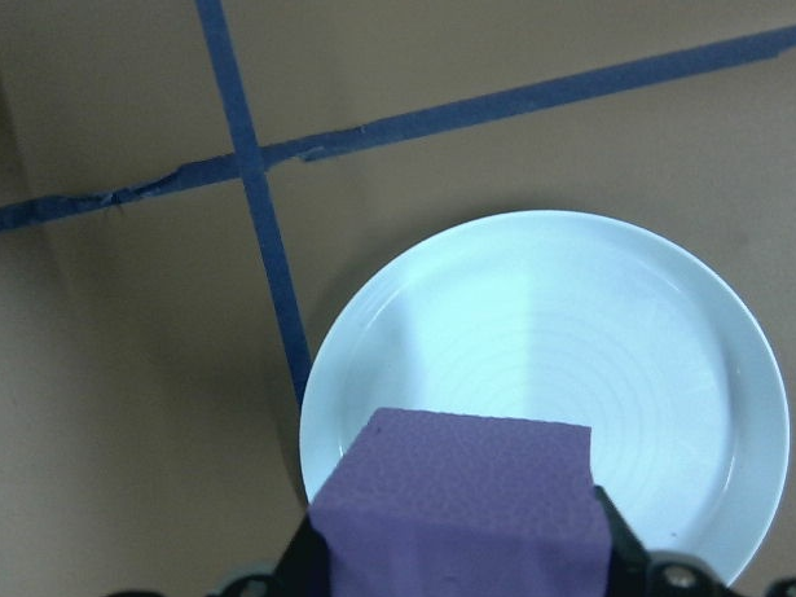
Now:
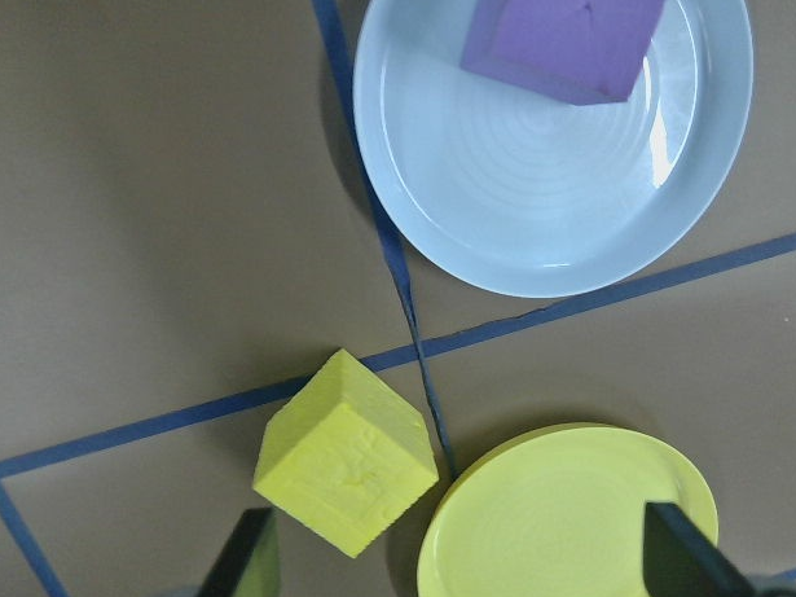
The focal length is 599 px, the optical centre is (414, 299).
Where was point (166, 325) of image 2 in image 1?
out of view
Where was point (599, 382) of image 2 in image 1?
out of view
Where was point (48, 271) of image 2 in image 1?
out of view
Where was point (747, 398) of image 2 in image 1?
out of view
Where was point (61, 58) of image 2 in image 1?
out of view
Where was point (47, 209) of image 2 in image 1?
out of view
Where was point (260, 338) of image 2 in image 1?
out of view
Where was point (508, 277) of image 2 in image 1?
out of view
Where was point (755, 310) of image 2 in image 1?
out of view
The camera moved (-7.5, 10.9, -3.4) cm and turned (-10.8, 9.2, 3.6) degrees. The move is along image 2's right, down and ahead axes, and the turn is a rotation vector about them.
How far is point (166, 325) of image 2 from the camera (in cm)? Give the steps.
Match in image 1: out of view, so can't triangulate
Depth by eye ~ 30.9 cm
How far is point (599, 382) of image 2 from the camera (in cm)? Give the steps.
Match in image 1: out of view, so can't triangulate
Depth by eye ~ 34.7 cm
